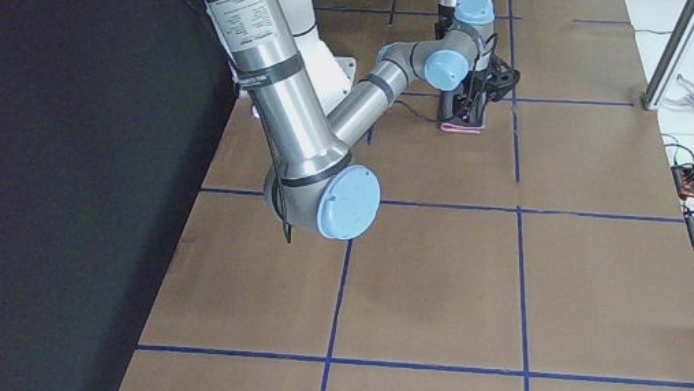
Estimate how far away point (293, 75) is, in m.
0.676
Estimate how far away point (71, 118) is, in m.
0.906
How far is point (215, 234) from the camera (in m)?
1.193
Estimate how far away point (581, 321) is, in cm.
106.9
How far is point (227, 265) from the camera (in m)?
1.148
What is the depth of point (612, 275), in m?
1.132
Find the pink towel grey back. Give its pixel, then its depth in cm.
(450, 126), 139.1 cm
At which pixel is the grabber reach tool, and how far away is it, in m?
(689, 92), 1.626 m
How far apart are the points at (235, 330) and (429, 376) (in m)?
0.417
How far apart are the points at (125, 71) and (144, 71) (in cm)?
8.3
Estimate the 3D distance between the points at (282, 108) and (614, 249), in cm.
83.0
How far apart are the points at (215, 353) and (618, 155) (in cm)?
108.7
